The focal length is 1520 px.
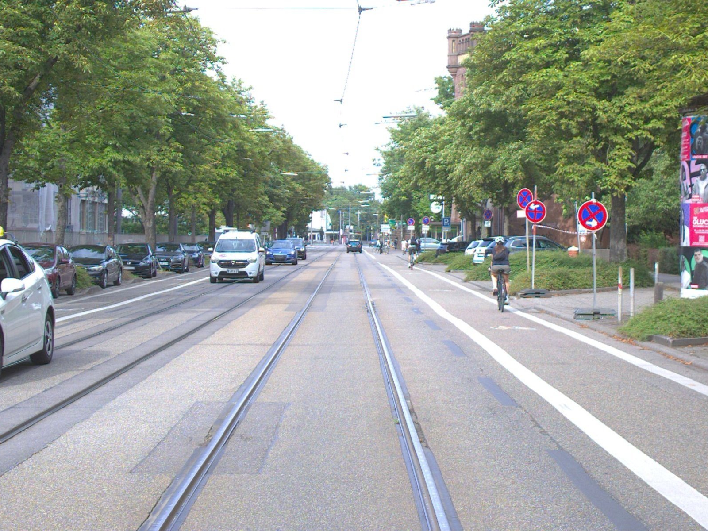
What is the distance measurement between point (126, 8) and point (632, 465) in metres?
30.9

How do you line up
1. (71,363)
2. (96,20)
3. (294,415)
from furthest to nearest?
(96,20)
(71,363)
(294,415)

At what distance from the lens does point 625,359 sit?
20.2 metres

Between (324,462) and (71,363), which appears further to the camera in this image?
(71,363)

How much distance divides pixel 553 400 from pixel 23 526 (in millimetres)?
7575

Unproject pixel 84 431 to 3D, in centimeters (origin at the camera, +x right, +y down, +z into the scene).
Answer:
(-210, 128, 1178)

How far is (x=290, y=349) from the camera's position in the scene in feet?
67.5

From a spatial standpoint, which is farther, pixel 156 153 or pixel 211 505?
pixel 156 153

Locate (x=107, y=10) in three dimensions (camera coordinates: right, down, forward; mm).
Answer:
(-5589, -5729, 34311)

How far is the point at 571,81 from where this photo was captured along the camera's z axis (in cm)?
4224

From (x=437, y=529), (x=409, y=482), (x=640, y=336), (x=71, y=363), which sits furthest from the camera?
(x=640, y=336)

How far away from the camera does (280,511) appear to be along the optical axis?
847 centimetres

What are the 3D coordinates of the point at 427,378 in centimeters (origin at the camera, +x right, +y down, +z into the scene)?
(80, 123, 1658)

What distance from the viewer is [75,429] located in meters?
11.9

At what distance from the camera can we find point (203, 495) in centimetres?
907

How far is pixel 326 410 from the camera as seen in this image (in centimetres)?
1340

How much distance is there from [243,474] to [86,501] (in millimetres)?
1272

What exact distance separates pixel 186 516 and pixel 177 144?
57310 mm

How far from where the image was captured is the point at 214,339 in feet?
74.5

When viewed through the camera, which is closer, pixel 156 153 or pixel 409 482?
pixel 409 482

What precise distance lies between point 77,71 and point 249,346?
22.8 m

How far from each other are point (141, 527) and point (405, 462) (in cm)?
275

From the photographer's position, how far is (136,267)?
60.7 meters
